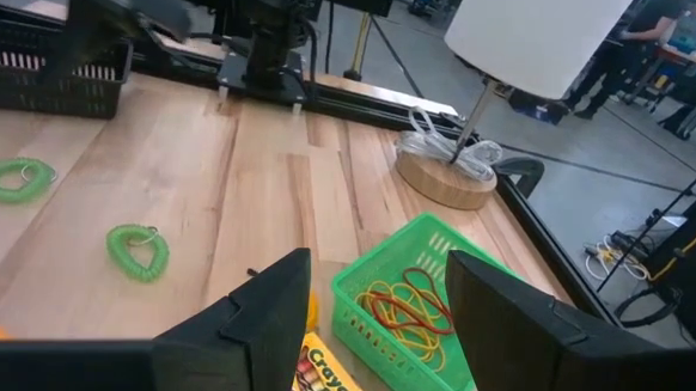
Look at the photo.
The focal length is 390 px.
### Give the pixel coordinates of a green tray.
<415, 297>

